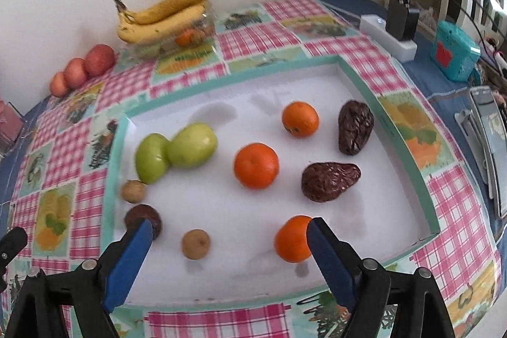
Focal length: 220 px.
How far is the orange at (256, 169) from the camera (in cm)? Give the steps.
Actual size ≈ 3.8 cm
Edge pixels: (256, 143), (256, 188)
Size in pixels = 188 − 143 = 45 px
Distance from the camera = focal length × actual size / size in pixels = 220 × 3.8 / 45 = 18.6 cm
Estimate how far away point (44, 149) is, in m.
0.339
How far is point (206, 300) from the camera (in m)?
0.153
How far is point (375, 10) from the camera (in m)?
0.334
